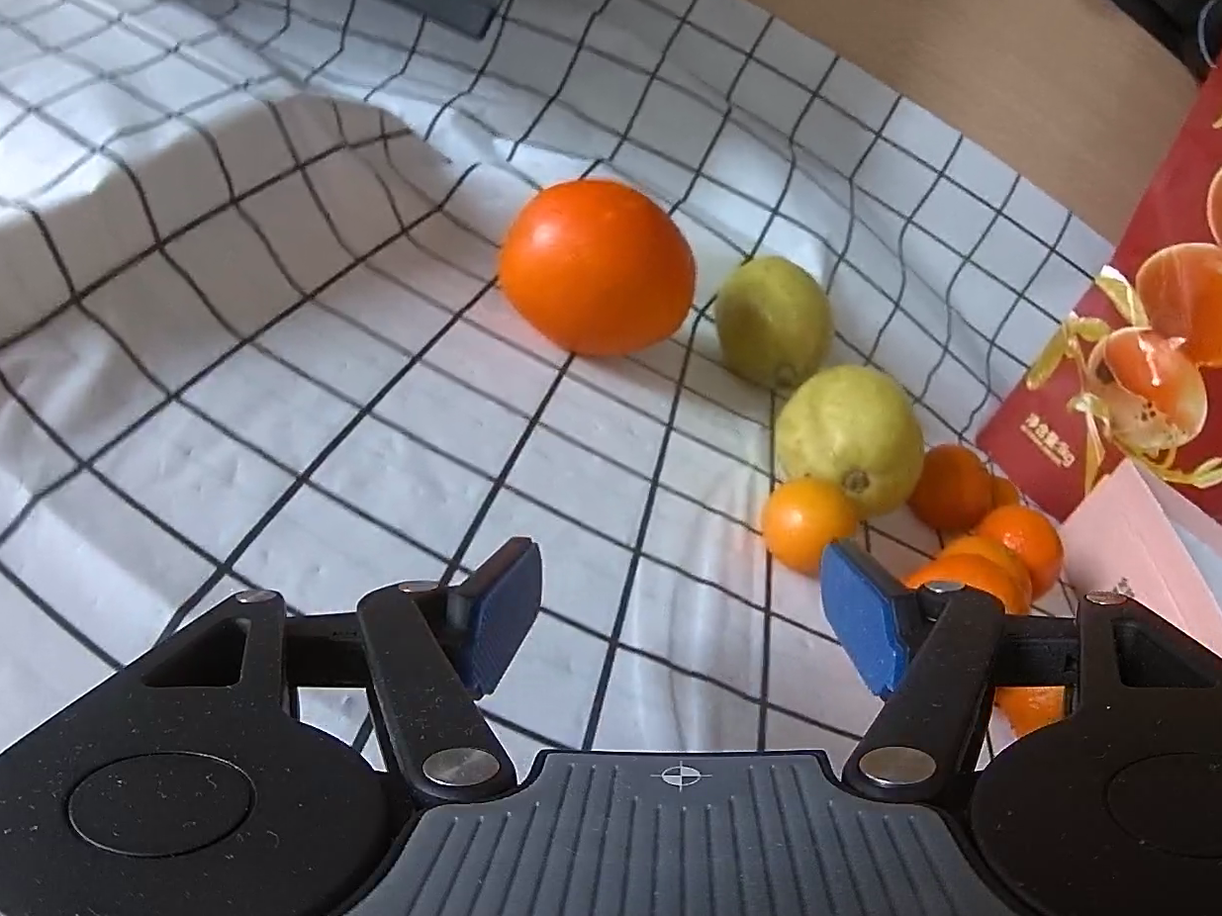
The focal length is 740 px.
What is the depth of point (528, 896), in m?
0.044
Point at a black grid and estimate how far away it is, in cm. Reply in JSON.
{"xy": [243, 351], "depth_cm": 20.4}
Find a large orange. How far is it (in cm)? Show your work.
Location: (596, 266)
Edge pixels: (530, 201), (665, 336)
Span in pixels = √((665 - 530)² + (336 - 201)²) = 191 px
Actual span ≈ 7.6 cm
Depth = focal length · actual span / span in pixels = 740 · 7.6 / 191 = 29.4 cm
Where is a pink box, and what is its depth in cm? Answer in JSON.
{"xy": [1134, 539], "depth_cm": 32.6}
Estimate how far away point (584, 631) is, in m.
0.188
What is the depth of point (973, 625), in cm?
8.6
